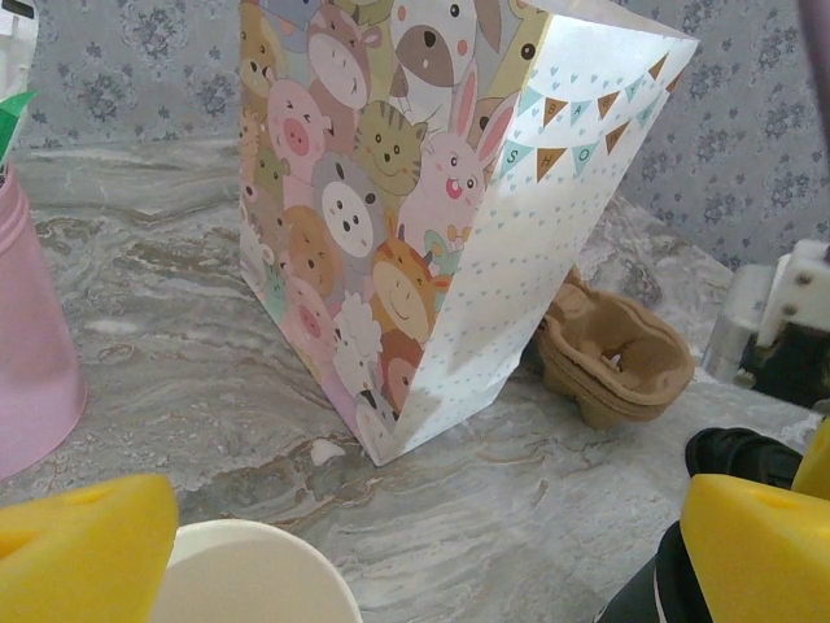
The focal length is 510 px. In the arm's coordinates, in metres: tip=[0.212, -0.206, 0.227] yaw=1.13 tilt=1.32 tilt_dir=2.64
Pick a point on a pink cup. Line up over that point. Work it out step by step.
Pink cup: at (42, 382)
Spot straight below the gripper: below the picture
Error right in the picture ≈ -0.169 m
Error up in the picture ≈ 0.126 m
Picture right, in the arm's axes = (cos(yaw), sin(yaw)) = (cos(1.13), sin(1.13)) = (0.427, 0.904)
Picture up, in the arm's axes = (-sin(yaw), cos(yaw)) = (-0.904, 0.427)
Move = error right × picture right + error up × picture up = -0.169 × (0.427, 0.904) + 0.126 × (-0.904, 0.427) = (-0.186, -0.099) m
Target = tip + move = (0.212, -0.206) + (-0.186, -0.099) = (0.026, -0.305) m
Distance to move = √((-0.186)² + (-0.099)²) = 0.211 m
Lined up before moving (within 0.02 m)? 0.211 ≥ 0.02, so no
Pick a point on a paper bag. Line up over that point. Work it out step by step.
Paper bag: at (438, 148)
Spot straight below the gripper: below the picture
Error right in the picture ≈ 0.004 m
Error up in the picture ≈ 0.160 m
Picture right, in the arm's axes = (cos(yaw), sin(yaw)) = (cos(1.13), sin(1.13)) = (0.427, 0.904)
Picture up, in the arm's axes = (-sin(yaw), cos(yaw)) = (-0.904, 0.427)
Move = error right × picture right + error up × picture up = 0.004 × (0.427, 0.904) + 0.160 × (-0.904, 0.427) = (-0.143, 0.072) m
Target = tip + move = (0.212, -0.206) + (-0.143, 0.072) = (0.069, -0.134) m
Distance to move = √((-0.143)² + 0.072²) = 0.160 m
Lined up before moving (within 0.02 m)? 0.160 ≥ 0.02, so no
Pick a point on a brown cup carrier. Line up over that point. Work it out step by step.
Brown cup carrier: at (612, 357)
Spot straight below the gripper: below the picture
Error right in the picture ≈ 0.207 m
Error up in the picture ≈ 0.259 m
Picture right, in the arm's axes = (cos(yaw), sin(yaw)) = (cos(1.13), sin(1.13)) = (0.427, 0.904)
Picture up, in the arm's axes = (-sin(yaw), cos(yaw)) = (-0.904, 0.427)
Move = error right × picture right + error up × picture up = 0.207 × (0.427, 0.904) + 0.259 × (-0.904, 0.427) = (-0.146, 0.298) m
Target = tip + move = (0.212, -0.206) + (-0.146, 0.298) = (0.066, 0.092) m
Distance to move = √((-0.146)² + 0.298²) = 0.332 m
Lined up before moving (within 0.02 m)? 0.332 ≥ 0.02, so no
